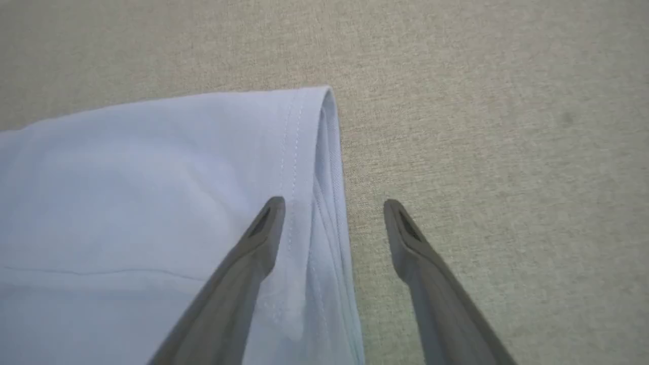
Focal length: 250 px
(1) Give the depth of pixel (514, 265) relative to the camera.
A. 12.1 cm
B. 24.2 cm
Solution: A.
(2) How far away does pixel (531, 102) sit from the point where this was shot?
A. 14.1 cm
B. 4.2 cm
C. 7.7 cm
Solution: A.
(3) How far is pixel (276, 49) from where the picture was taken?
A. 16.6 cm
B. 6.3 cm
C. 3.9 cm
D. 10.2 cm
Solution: A.
